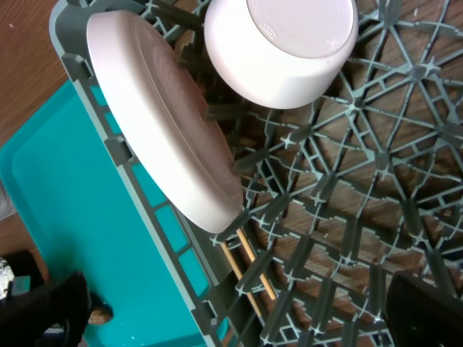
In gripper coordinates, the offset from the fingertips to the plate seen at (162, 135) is 2 inches left, 1 inch up and 3 inches forward.
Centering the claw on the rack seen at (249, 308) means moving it 1 inch right and 9 inches down.
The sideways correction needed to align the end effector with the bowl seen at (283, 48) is 1 inch right.
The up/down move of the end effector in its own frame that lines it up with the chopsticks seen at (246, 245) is 6 inches down.
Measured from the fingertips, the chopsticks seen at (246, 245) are 10 inches away.
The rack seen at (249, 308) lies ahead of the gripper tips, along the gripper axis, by 8 inches.
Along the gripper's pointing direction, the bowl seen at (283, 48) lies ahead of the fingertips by 6 inches.
